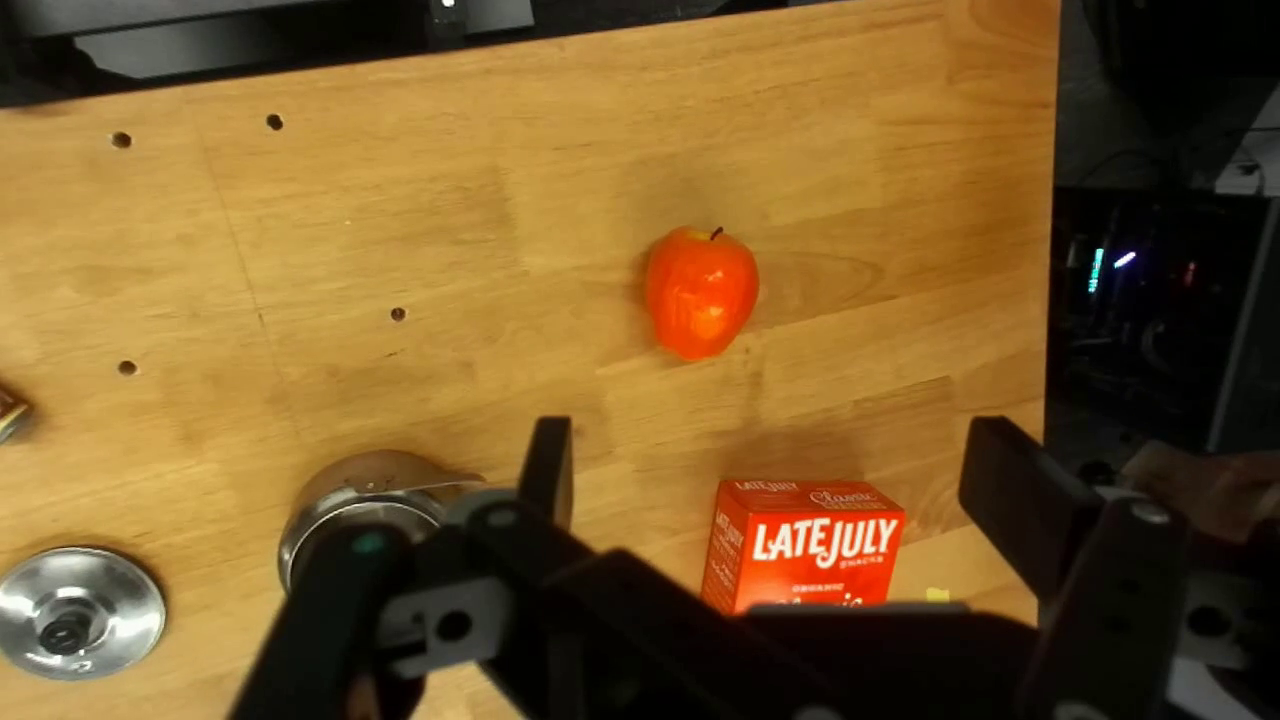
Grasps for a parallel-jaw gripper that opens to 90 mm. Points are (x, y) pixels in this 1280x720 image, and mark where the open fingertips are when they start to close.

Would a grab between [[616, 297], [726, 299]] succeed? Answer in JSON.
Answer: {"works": false, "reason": "finger_hits_object"}

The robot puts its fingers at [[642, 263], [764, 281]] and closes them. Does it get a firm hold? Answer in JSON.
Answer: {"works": true}

